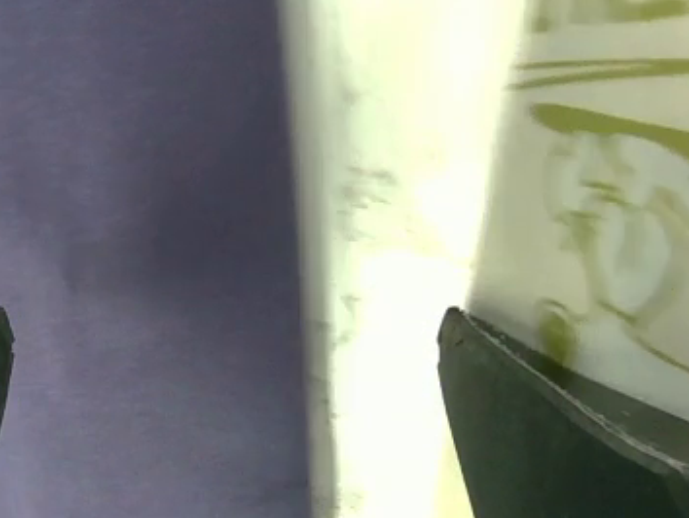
Could you estimate how far point (121, 398) is from the camera, in cm? Tell me briefly. -> Maybe 18.5 centimeters.
How far is point (193, 6) from where the picture was taken, in cm? Tell me briefly. -> About 15.3 centimeters from the camera.
Compare the depth of point (51, 226) and point (57, 485). Which is farther? Answer in a sentence. -> I think point (57, 485).
What's the depth to point (139, 224), in cm? Tell me briefly. -> Looks like 16.8 centimeters.
